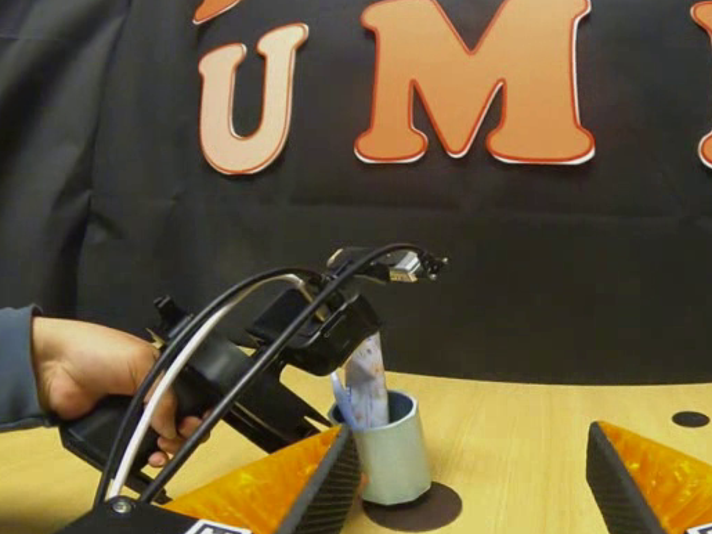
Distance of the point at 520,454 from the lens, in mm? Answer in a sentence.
The depth of the point at 520,454 is 411 mm.

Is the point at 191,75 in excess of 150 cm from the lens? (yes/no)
no

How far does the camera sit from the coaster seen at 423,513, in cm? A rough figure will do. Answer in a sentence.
In camera coordinates, the coaster seen at 423,513 has a depth of 33 cm.

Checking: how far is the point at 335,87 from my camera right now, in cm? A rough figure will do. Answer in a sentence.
Relative to the camera, the point at 335,87 sits at a depth of 67 cm.

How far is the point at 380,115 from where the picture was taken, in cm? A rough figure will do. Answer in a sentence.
Seen from the camera, the point at 380,115 lies at a depth of 64 cm.

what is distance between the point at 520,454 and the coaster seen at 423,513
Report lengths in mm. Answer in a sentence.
Going straight from the point at 520,454 to the coaster seen at 423,513 covers 146 mm.

